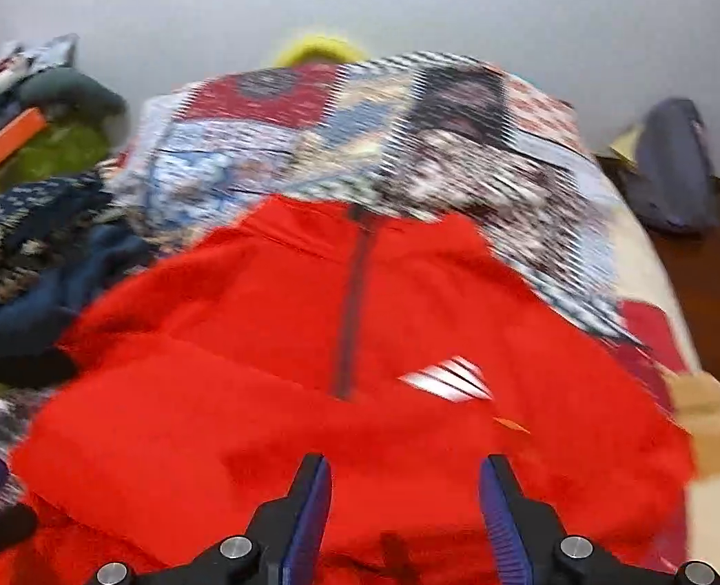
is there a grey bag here yes
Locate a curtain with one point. not in this picture
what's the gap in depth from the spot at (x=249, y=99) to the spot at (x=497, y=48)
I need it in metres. 0.523 m
